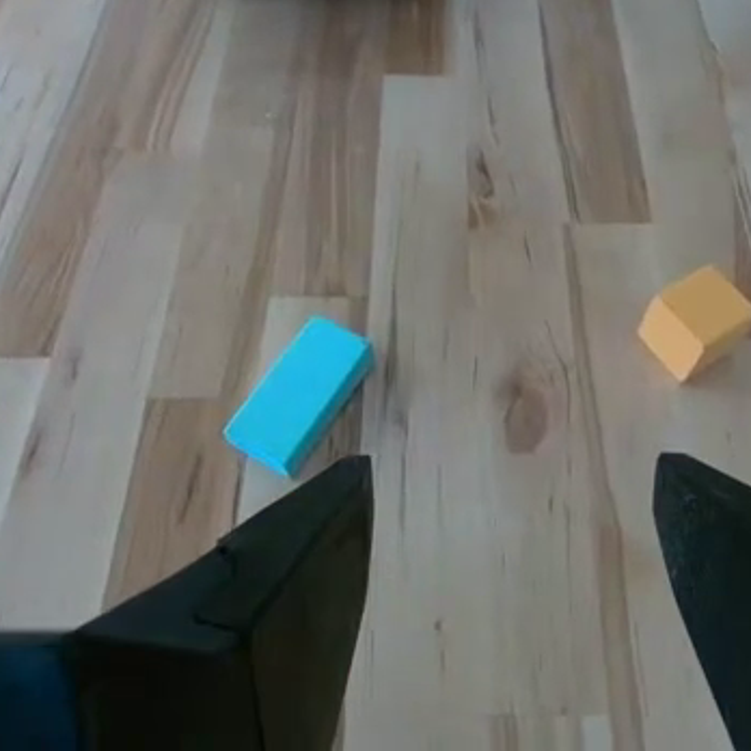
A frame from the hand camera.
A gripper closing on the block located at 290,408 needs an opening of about 3 centimeters.
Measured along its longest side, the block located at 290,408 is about 6 centimeters.
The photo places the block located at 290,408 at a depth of 26 centimeters.
